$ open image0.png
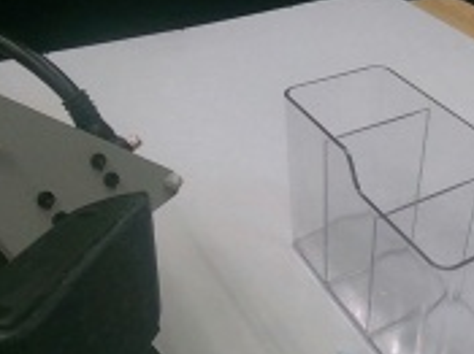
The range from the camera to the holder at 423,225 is 25.6 centimeters.
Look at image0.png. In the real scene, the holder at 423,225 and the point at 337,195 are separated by 4.1 centimeters, point to point.
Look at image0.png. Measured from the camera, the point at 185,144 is 44.2 centimeters away.
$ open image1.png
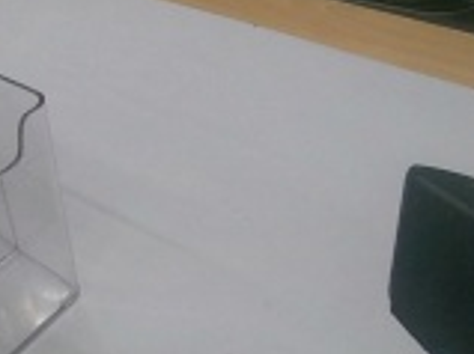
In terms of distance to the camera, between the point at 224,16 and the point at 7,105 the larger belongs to the point at 224,16.
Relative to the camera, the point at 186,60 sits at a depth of 42.2 centimeters.
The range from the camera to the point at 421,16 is 187.7 centimeters.
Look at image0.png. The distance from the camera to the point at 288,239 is 35.4 centimeters.
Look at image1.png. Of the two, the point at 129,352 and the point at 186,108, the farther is the point at 186,108.
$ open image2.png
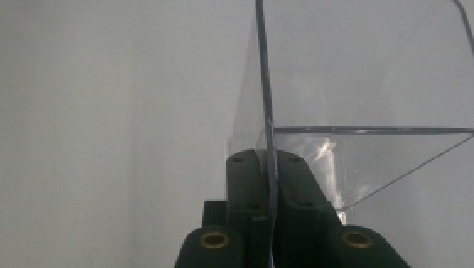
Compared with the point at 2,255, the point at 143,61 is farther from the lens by 5.3 centimeters.
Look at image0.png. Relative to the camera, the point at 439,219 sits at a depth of 25.8 centimeters.
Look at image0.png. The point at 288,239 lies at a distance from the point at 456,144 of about 12.5 centimeters.
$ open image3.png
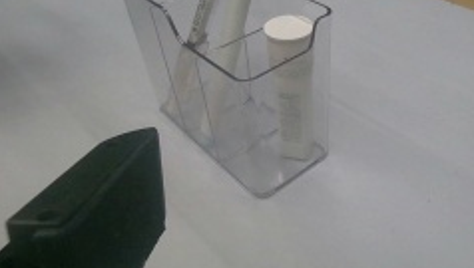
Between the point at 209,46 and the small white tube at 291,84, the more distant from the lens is the point at 209,46.
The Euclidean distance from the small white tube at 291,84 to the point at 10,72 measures 28.8 centimeters.
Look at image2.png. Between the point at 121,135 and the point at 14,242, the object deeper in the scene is the point at 121,135.
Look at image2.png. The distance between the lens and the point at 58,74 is 19.9 centimeters.
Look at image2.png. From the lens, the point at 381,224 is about 19.1 centimeters away.
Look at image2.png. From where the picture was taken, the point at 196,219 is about 17.8 centimeters away.
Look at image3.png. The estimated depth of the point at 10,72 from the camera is 39.9 centimeters.
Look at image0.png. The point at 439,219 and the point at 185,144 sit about 22.9 centimeters from each other.
